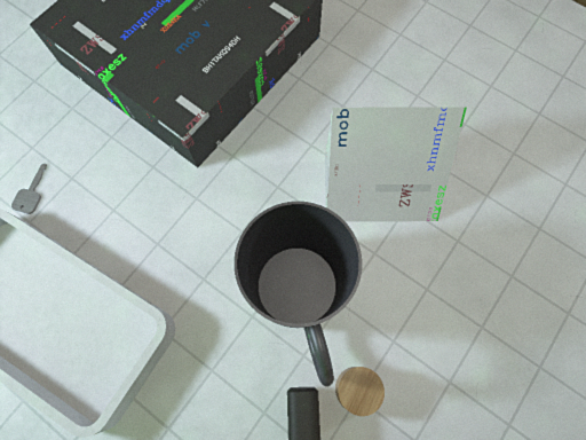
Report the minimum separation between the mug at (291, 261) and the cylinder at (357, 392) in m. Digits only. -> 0.014
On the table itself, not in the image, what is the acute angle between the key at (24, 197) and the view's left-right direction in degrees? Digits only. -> 74
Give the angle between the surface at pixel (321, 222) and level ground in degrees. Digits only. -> 86
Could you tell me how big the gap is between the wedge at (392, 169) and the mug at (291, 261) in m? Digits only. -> 0.032
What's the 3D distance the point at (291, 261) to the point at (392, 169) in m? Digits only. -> 0.123
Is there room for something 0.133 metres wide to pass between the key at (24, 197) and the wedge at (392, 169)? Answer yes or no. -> yes
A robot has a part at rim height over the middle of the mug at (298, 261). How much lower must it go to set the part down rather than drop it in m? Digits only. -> 0.100
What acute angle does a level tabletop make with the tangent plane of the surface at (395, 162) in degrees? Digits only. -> 56
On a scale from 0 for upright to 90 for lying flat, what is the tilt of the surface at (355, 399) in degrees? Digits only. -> 90
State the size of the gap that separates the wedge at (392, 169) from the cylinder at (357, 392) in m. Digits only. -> 0.132
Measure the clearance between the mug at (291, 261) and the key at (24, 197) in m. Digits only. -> 0.226
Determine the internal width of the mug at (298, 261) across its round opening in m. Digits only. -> 0.084
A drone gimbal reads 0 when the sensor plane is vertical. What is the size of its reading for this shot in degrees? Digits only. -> 72
